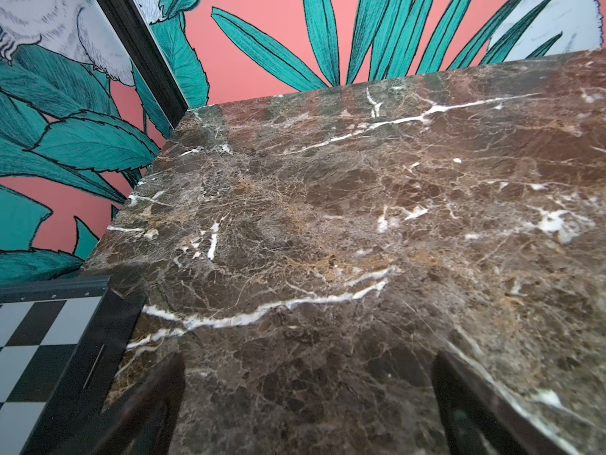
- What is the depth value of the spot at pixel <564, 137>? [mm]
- 225mm
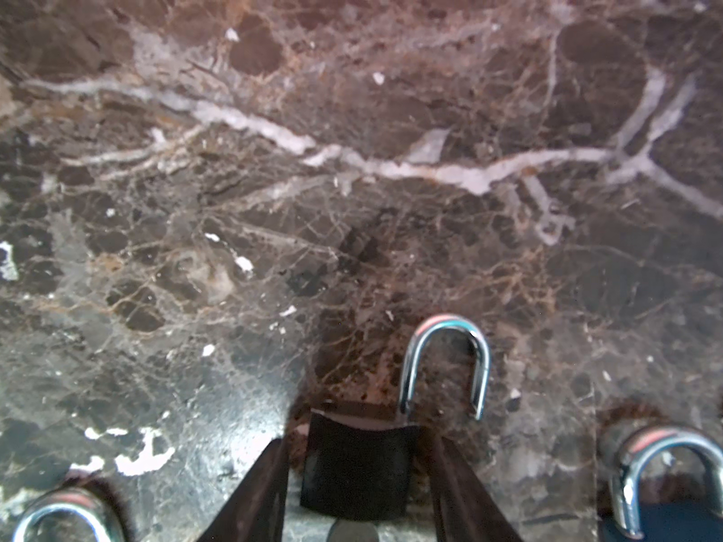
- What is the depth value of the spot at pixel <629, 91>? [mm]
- 91mm
